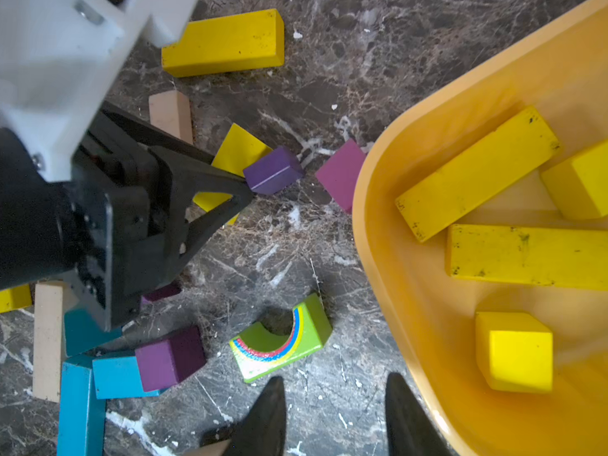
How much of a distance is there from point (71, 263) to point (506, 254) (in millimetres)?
207

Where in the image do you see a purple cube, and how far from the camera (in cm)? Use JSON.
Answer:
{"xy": [274, 170], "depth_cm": 17.7}

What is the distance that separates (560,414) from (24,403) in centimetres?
41.5

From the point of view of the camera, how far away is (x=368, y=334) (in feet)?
0.62

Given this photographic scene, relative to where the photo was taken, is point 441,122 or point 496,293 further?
point 496,293

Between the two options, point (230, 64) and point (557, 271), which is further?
point (230, 64)

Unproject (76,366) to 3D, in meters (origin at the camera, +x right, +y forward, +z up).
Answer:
(-0.179, 0.244, -0.103)

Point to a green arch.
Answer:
(283, 340)

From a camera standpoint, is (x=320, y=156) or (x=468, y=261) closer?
(x=468, y=261)

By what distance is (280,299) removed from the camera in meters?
0.21

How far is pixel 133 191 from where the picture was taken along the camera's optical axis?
0.354ft

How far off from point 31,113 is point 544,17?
257 mm

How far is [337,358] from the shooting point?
0.20 m

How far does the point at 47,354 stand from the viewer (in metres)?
0.25

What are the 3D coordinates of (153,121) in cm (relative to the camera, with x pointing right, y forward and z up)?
(-11.1, 22.3, 7.4)

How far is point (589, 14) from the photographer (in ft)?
0.32

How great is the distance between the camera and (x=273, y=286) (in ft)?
0.69

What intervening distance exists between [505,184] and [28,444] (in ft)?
1.43

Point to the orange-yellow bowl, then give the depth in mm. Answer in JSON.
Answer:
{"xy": [369, 241], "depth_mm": 125}

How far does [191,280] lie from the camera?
0.23 metres
